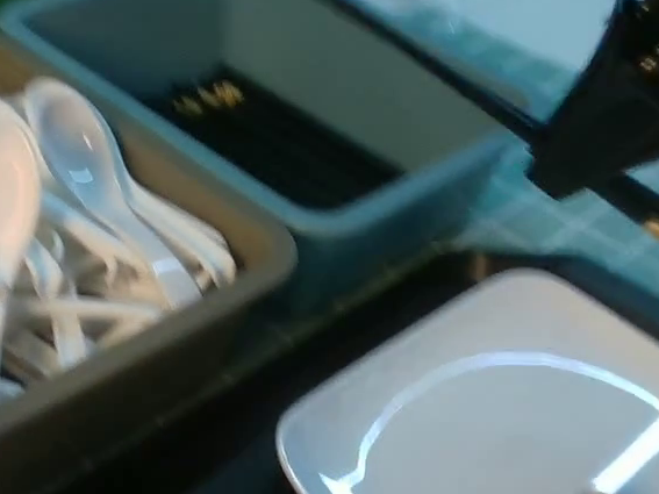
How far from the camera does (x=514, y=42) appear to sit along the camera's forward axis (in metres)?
0.971

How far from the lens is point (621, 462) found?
0.548 m

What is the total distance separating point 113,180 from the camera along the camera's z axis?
1.844 feet

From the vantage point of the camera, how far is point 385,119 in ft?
2.492

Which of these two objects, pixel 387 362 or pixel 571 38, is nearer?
pixel 387 362

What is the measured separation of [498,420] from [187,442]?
16.5 centimetres

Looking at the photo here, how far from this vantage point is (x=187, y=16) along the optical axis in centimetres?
81.6

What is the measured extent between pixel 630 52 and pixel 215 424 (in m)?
0.272

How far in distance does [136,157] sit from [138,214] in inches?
2.07

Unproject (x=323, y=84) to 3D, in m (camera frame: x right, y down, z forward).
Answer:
(-0.005, -0.121, 0.796)

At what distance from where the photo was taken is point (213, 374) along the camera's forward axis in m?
0.557

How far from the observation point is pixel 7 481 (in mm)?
451

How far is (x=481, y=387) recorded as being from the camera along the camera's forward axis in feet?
1.896

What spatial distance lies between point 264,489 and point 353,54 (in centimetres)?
37.1

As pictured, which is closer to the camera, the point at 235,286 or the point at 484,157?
the point at 235,286

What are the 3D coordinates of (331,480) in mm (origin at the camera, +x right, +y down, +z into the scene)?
(1, 113, 504)

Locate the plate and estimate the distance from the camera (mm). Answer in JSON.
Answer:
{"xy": [498, 405], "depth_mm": 568}

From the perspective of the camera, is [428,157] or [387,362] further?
[428,157]
